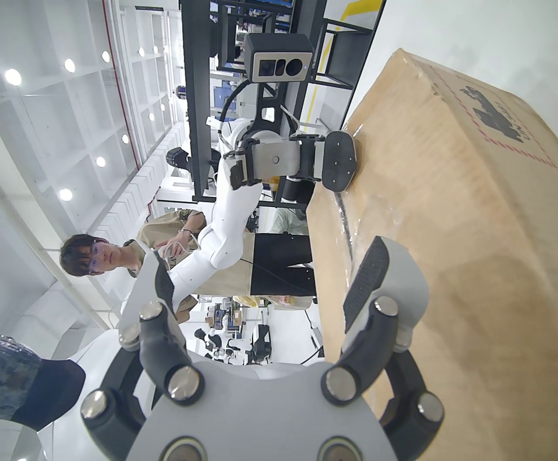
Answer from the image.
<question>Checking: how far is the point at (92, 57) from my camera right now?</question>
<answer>349.9 centimeters</answer>
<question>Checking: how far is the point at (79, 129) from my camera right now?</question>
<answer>354.6 centimeters</answer>
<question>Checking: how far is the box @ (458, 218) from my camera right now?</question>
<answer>11.9 centimeters</answer>
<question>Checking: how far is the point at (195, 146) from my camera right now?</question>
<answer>69.2 centimeters</answer>
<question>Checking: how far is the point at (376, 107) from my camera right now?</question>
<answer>19.2 centimeters</answer>
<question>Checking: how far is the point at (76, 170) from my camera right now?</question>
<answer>358.5 centimeters</answer>
